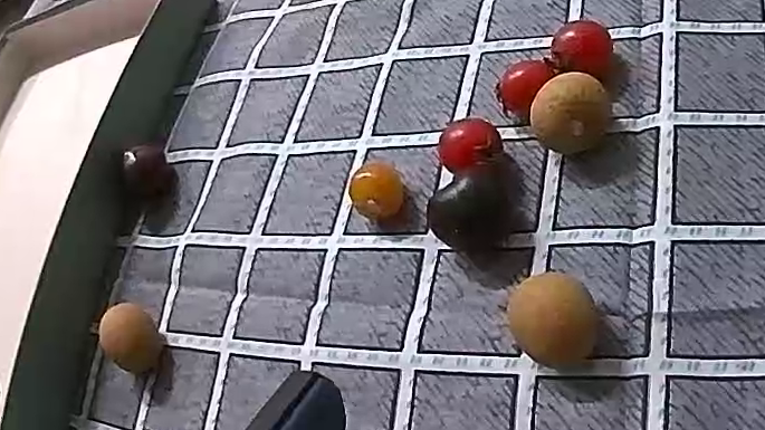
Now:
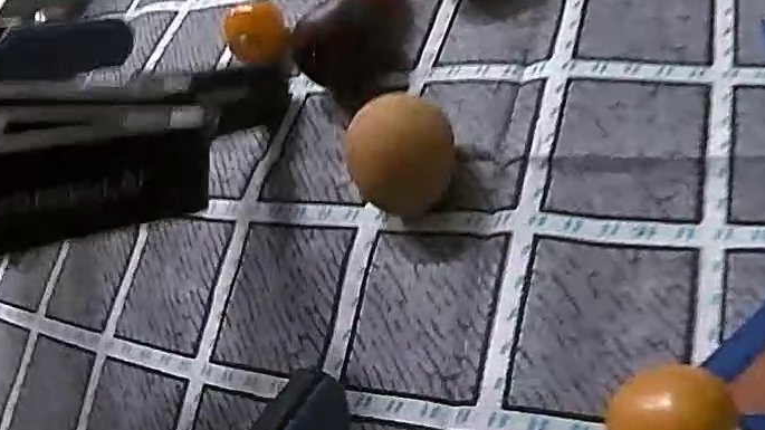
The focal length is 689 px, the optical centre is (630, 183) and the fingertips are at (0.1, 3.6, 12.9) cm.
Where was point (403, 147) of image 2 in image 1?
[563, 323]
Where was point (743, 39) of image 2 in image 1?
out of view
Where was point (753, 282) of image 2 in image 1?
out of view
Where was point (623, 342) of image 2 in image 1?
out of view
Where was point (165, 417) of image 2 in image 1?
out of view
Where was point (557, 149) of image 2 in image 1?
[673, 305]
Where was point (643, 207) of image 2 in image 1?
[743, 347]
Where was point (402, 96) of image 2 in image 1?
[539, 265]
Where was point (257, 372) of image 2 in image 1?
out of view
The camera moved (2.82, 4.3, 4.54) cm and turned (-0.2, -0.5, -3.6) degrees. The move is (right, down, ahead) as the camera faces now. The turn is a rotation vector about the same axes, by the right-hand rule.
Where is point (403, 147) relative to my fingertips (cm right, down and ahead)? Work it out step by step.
Same point in image 1: (563, 323)
Lens distortion: small
Corrected for the turn = (563, 323) rotated by (0.2, 0.5, 3.6) degrees = (561, 316)
Disparity in y = 316 - 147 = 169 px
Pixels from centre = 316 - 183 = 133 px
Depth = (focal length · move down - pixels from centre · move ahead) / disparity = (689 · 4.3 - 133 · 4.54) / 169 = (2962.7 - 603.82) / 169 = 2358.88 / 169 = 14.0 cm
Right of the camera ≈ -4.8 cm
Down from the camera ≈ -0.8 cm
Offset = (right, down, depth) - fingertips = (-4.8, -0.8, 14.0) - (0.1, 3.6, 12.9) = (-4.9, -4.4, 1.1) cm
Between the fingers? no
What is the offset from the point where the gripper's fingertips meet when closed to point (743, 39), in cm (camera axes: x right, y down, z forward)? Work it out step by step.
Same point in image 1: out of view, so can't triangulate
Depth ≈ 16.6 cm
Right of the camera ≈ 2.8 cm
Down from the camera ≈ -3.6 cm
Offset = (right, down, depth) - fingertips = (2.8, -3.6, 16.6) - (0.1, 3.6, 12.9) = (2.7, -7.2, 3.7) cm
Between the fingers? no
